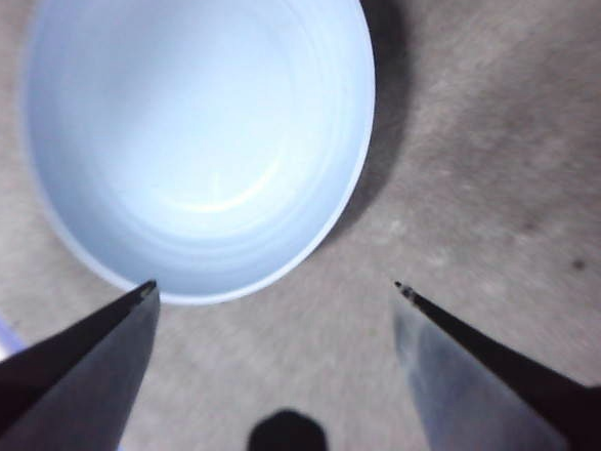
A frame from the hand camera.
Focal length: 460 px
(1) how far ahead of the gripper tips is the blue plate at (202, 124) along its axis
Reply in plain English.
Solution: Roughly 13.0 centimeters ahead of the tips.
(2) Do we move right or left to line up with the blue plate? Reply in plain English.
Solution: The answer is left.
